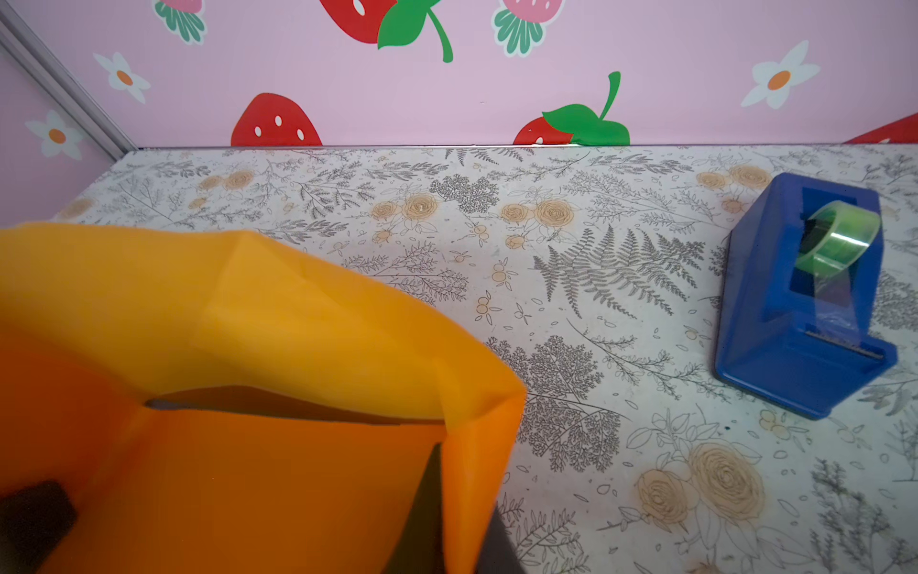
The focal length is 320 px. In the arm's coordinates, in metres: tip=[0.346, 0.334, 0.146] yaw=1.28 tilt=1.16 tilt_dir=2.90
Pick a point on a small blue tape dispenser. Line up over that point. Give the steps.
Small blue tape dispenser: pixel (798, 351)
Spot straight below the gripper: (476, 514)
Offset right in the picture ≈ 0.191 m
Offset up in the picture ≈ 0.063 m
Picture right, in the arm's axes = (cos(yaw), sin(yaw)) = (cos(1.28), sin(1.28)) = (0.287, 0.958)
Picture up, in the arm's axes = (-sin(yaw), cos(yaw)) = (-0.958, 0.287)
Move = offset right × picture right + offset up × picture up = 0.191 × (0.287, 0.958) + 0.063 × (-0.958, 0.287) = (-0.006, 0.201) m
Target = tip + move = (0.346, 0.334) + (-0.006, 0.201) = (0.340, 0.535) m
Distance to move = √((-0.006)² + 0.201²) = 0.201 m
Lined up before the move (within 0.02 m)? 0.201 ≥ 0.02, so no
